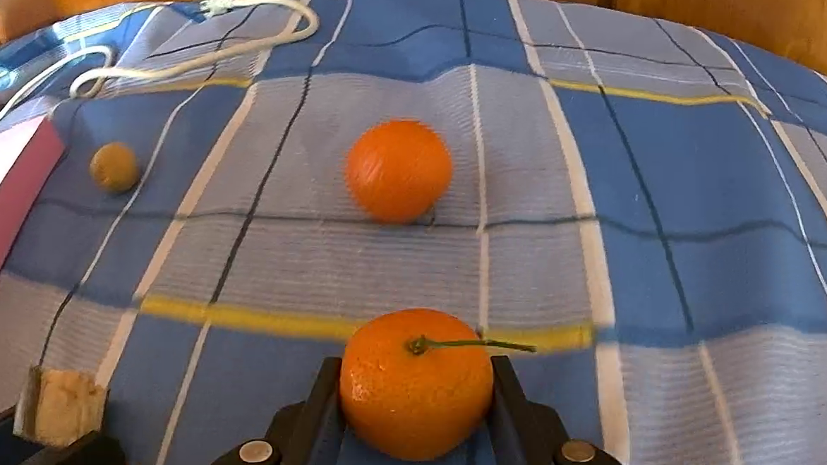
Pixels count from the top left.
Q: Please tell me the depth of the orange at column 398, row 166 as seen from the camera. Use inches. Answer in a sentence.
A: The camera sees the orange at column 398, row 166 at a depth of 5.6 inches.
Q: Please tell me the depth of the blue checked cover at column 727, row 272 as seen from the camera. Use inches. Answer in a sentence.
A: The camera sees the blue checked cover at column 727, row 272 at a depth of 5.5 inches.
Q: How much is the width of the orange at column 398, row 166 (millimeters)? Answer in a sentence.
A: To grasp the orange at column 398, row 166, the gripper must open about 36 millimeters.
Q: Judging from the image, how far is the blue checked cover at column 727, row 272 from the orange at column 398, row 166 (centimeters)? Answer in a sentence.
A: The segment joining the blue checked cover at column 727, row 272 and the orange at column 398, row 166 has a length of 13.5 centimeters.
